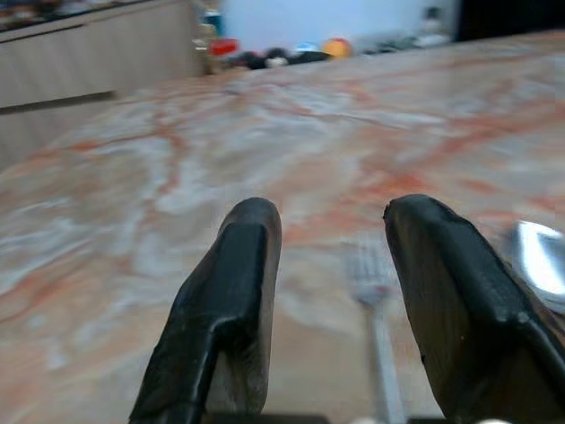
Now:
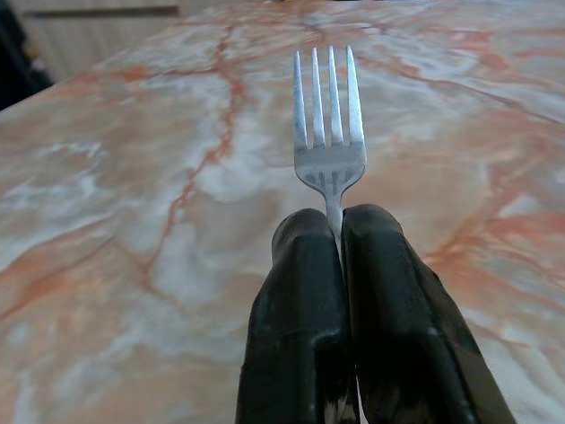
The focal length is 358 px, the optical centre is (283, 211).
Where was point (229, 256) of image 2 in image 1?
[186, 243]
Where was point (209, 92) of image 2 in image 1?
[154, 148]
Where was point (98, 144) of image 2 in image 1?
[66, 198]
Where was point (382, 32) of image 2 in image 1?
[284, 89]
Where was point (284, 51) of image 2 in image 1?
[211, 111]
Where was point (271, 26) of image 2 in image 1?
[197, 95]
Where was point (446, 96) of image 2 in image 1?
[330, 124]
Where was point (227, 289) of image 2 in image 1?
[188, 261]
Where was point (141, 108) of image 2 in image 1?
[98, 168]
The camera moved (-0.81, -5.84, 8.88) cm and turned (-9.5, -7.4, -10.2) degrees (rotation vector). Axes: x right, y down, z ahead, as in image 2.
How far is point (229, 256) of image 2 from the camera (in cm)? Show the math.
Same point in image 1: (186, 243)
Lens distortion: small
With the camera's turn undone = (186, 243) rotated by (9.5, 7.4, 10.2) degrees = (235, 170)
Shift in y = 170 - 256 = -86 px
Pixels from centre = 170 - 211 = -41 px
Depth = (focal length · move down - pixels from centre · move ahead) / shift = (358 · (-5.84) - (-41) · 8.88) / (-86) = (-2090.72 - (-364.08)) / (-86) = -1726.64 / (-86) = 20.1 cm
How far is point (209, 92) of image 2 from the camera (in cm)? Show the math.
Same point in image 1: (154, 148)
Lens distortion: small
With the camera's turn undone = (154, 148) rotated by (9.5, 7.4, 10.2) degrees = (218, 70)
Shift in y = 70 - 92 = -22 px
Pixels from centre = 70 - 211 = -141 px
Depth = (focal length · move down - pixels from centre · move ahead) / shift = (358 · (-5.84) - (-141) · 8.88) / (-22) = (-2090.72 - (-1252.08)) / (-22) = -838.64 / (-22) = 38.1 cm
